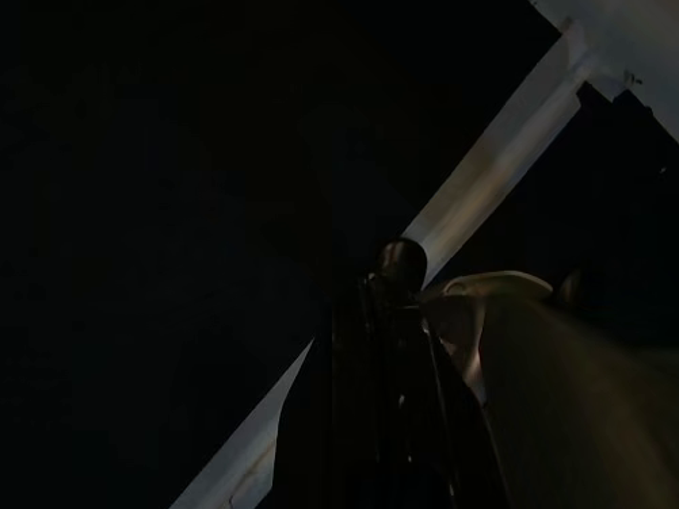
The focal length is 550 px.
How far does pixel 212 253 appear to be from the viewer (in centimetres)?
70.5

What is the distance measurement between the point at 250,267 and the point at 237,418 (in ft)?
0.70

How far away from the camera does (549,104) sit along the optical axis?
709 millimetres

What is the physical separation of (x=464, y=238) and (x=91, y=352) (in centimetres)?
51.0

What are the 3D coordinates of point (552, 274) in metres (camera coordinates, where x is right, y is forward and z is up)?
(0.289, 0.751, -0.027)

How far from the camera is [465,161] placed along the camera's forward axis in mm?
708

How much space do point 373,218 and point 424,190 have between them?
7.7 cm

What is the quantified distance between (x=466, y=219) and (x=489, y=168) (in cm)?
7.3

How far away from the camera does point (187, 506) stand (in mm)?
767

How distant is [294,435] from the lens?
0.08 metres

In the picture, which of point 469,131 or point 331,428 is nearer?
point 331,428

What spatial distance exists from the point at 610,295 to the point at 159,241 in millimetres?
616

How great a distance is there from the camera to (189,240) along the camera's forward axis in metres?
0.70

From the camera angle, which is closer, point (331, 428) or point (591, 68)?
point (331, 428)

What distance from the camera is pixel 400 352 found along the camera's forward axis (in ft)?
0.28

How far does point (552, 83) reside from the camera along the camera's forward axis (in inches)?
27.74

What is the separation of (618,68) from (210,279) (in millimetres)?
602

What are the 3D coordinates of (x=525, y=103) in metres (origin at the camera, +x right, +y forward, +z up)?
(0.240, 0.706, 0.196)

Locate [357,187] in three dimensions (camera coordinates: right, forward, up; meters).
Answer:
(0.022, 0.702, 0.086)

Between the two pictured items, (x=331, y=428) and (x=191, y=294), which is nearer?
(x=331, y=428)

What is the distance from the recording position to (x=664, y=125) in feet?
2.40
